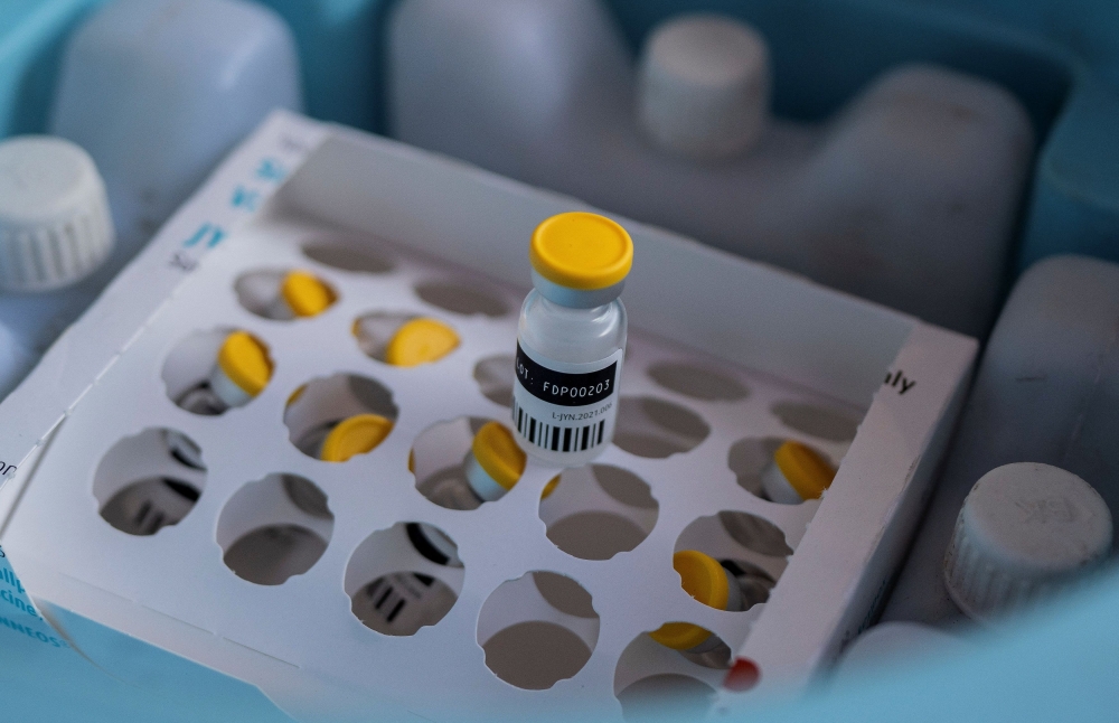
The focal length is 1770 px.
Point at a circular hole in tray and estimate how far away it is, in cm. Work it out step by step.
Pixel: (740, 552)
Endpoints: (694, 520), (778, 579)
Apparent size = sqrt((778 - 694)^2 + (579 - 520)^2) = 103 px
Actual size: about 1.6 cm
Distance from the camera = focal length * actual size / apparent size = 1770 * 1.6 / 103 = 27.5 cm
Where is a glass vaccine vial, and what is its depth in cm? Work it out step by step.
Pixel: (571, 339)
Endpoints: (557, 465), (584, 214)
Apparent size = sqrt((584 - 557)^2 + (465 - 214)^2) = 252 px
Actual size: about 3.6 cm
Distance from the camera = focal length * actual size / apparent size = 1770 * 3.6 / 252 = 25.3 cm
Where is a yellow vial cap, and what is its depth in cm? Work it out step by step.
Pixel: (581, 251)
Endpoints: (529, 245), (632, 256)
Apparent size = sqrt((632 - 529)^2 + (256 - 245)^2) = 104 px
Actual size: about 1.4 cm
Distance from the camera = focal length * actual size / apparent size = 1770 * 1.4 / 104 = 23.8 cm
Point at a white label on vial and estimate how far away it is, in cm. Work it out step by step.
Pixel: (565, 402)
Endpoints: (513, 402), (617, 402)
Apparent size = 617 - 513 = 104 px
Actual size: about 1.5 cm
Distance from the camera = focal length * actual size / apparent size = 1770 * 1.5 / 104 = 25.5 cm
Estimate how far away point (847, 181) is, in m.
0.323
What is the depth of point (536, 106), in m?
0.342
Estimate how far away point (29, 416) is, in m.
0.256
